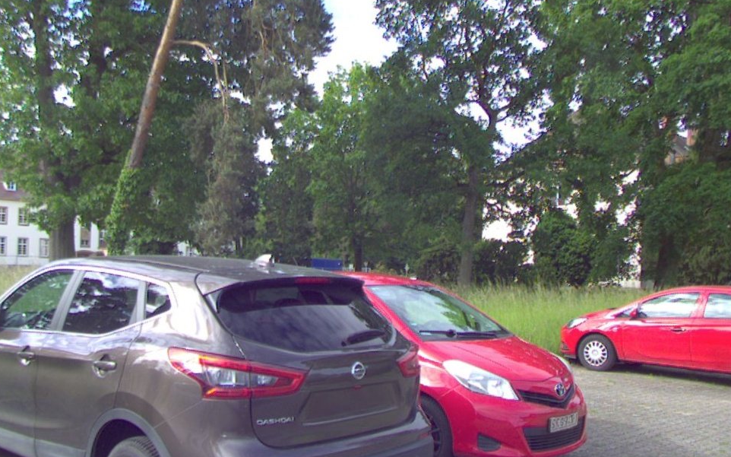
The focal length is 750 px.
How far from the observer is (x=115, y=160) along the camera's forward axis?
1260 inches

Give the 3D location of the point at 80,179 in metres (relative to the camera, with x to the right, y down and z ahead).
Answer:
(-13.17, -2.23, 33.60)

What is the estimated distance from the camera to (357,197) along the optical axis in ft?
200

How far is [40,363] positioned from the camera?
4348mm

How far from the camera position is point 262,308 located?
4.37 m

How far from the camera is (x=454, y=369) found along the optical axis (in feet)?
19.1

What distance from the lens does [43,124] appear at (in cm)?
2869

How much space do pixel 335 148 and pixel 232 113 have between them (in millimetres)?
32173

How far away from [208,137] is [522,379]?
950 inches

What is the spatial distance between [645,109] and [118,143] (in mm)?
27240

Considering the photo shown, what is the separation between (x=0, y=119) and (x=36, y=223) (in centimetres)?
506

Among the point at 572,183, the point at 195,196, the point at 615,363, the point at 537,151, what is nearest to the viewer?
the point at 615,363

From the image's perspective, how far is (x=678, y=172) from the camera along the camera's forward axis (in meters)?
39.5

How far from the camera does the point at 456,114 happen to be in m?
32.1

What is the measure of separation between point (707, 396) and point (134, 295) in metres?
8.76

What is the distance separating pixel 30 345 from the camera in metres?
4.50

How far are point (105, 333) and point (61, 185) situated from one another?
93.7 ft

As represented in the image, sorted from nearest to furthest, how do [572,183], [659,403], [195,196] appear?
[659,403] < [195,196] < [572,183]

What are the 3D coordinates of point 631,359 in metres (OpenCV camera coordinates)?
(4.28, 2.06, 12.82)

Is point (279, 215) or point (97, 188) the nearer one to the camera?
point (97, 188)

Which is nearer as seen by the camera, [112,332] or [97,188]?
[112,332]

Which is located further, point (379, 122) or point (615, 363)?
point (379, 122)

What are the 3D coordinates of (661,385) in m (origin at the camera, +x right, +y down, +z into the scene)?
(4.18, 2.17, 11.30)
